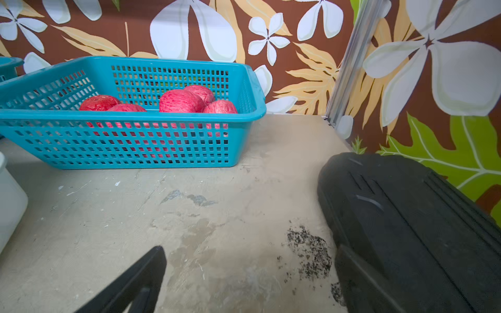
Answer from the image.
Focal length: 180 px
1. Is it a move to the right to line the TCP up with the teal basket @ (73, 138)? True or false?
false
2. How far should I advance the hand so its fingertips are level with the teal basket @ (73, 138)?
0.142 metres
